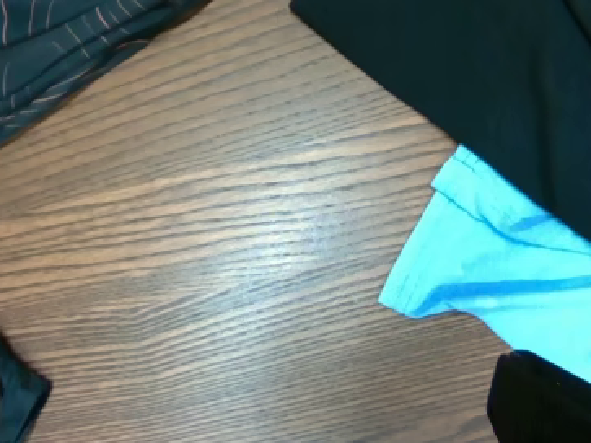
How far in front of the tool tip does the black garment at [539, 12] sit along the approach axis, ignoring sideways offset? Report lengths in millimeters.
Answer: 237 mm.
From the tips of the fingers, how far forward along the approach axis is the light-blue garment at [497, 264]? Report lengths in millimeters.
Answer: 171 mm.
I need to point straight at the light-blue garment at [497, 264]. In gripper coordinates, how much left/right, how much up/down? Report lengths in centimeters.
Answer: Right: 13.6 cm / down: 8.7 cm.
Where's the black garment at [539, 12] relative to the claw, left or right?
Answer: Right.
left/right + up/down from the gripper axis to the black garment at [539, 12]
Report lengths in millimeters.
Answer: Right: 164 mm / up: 36 mm.
